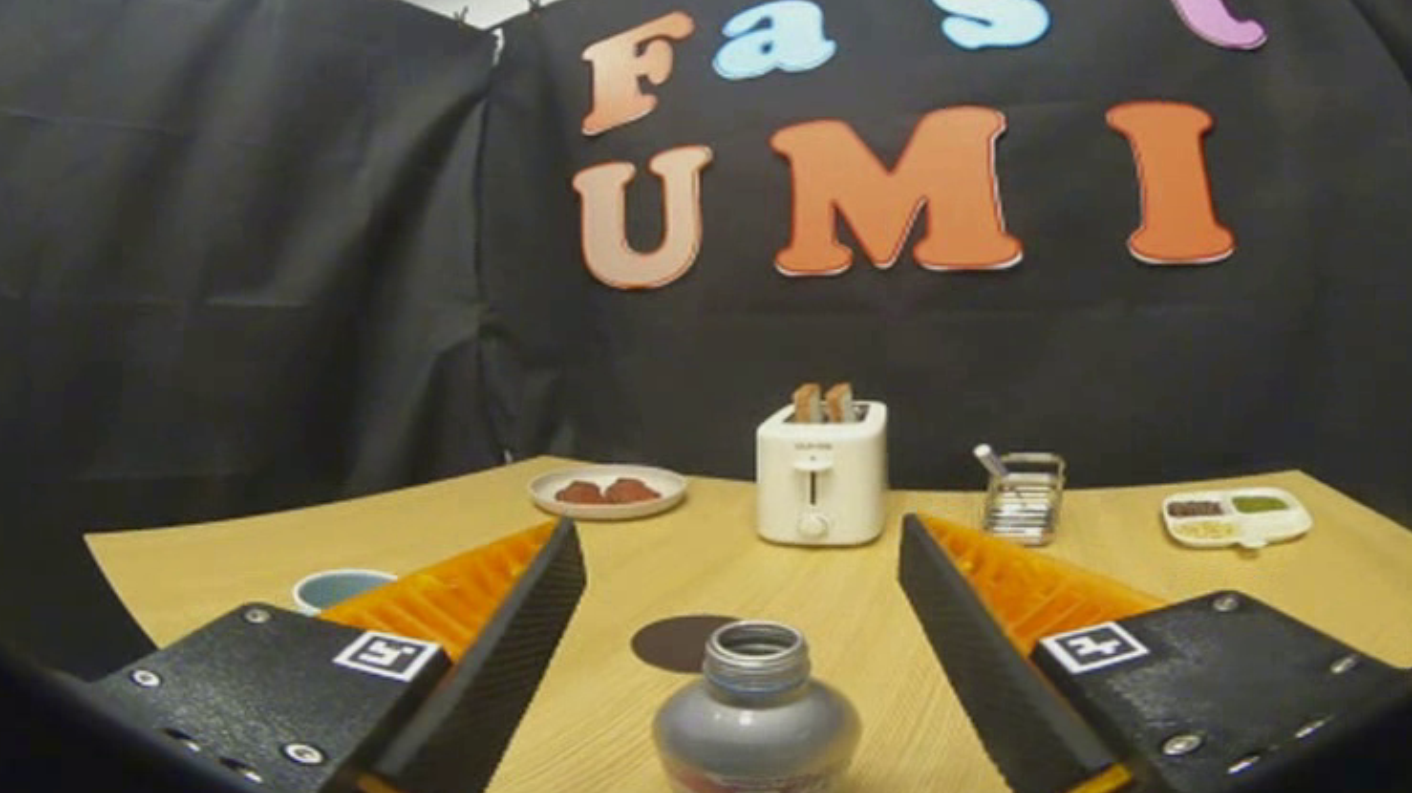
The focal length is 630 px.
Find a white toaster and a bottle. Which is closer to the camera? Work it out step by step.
White toaster: at (818, 463), depth ≈ 57.7 cm
Bottle: at (757, 727), depth ≈ 16.0 cm
Comparison: 16.0 < 57.7
Closer to the camera: bottle
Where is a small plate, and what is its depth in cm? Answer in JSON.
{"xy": [656, 478], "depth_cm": 87.5}
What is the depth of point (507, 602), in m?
0.100
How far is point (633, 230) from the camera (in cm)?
107.4
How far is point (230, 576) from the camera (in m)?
0.373
